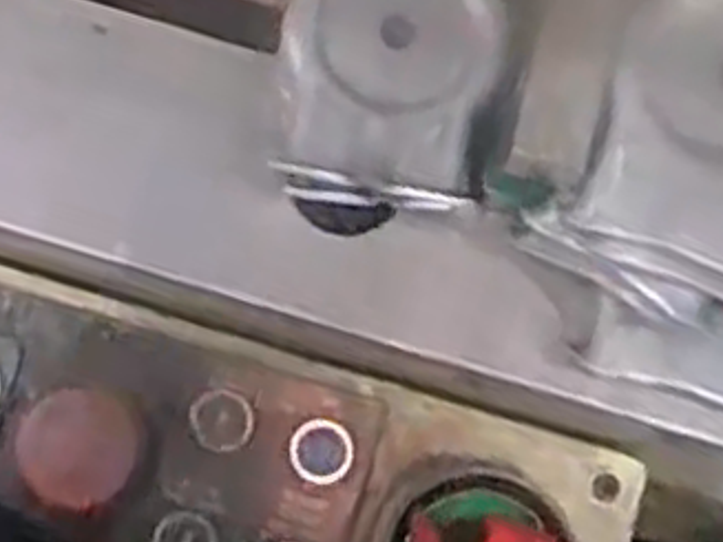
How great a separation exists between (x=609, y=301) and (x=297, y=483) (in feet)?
0.573

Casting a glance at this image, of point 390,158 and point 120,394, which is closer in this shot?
point 390,158

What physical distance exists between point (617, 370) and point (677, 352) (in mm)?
26

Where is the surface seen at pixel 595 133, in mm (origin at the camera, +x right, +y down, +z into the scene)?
(92, -54, 579)

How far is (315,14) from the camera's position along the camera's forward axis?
2.015 feet

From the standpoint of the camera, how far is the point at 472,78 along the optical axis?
61.4 cm

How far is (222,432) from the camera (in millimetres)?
684

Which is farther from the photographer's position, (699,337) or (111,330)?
(111,330)

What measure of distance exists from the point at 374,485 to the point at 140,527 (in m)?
0.114

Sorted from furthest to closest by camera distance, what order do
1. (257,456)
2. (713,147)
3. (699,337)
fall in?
(257,456)
(699,337)
(713,147)

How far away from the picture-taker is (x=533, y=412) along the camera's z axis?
0.707 m

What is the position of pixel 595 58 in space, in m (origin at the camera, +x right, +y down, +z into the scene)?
(0.092, -0.084, 0.575)

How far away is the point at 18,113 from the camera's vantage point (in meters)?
0.666

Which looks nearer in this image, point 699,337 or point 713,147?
point 713,147

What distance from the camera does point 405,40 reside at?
0.633 meters

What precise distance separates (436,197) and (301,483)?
160 mm

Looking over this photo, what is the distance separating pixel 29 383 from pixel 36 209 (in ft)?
0.282

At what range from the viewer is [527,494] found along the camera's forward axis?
667 millimetres

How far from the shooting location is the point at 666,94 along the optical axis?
1.890 ft

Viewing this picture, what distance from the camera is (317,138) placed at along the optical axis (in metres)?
0.609

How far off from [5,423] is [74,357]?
4.5 centimetres

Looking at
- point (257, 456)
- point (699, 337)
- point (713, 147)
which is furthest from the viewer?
point (257, 456)

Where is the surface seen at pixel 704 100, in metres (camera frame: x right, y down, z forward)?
(0.133, -0.067, 0.576)
